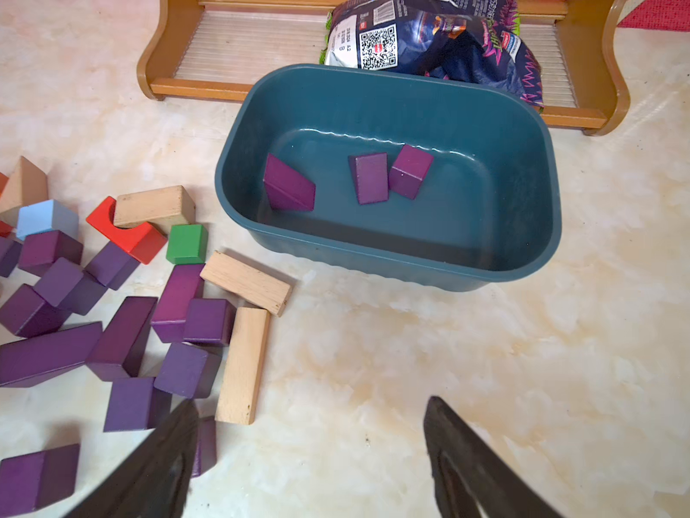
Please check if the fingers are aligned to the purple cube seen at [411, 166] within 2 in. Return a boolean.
False
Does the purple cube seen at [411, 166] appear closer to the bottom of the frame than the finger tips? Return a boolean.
False.
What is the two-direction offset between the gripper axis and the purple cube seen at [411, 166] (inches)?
To center the purple cube seen at [411, 166] on the tool axis, the gripper moves 3.5 in right and 1.3 in up.
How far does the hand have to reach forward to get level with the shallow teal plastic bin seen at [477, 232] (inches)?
The shallow teal plastic bin seen at [477, 232]: 7.1 in.
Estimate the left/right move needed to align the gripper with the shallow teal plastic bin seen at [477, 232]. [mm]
Maybe 151 mm right.
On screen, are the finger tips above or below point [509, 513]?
In the picture, the finger tips are above point [509, 513].
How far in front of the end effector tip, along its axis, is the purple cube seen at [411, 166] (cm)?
That'd be 20.2 cm.
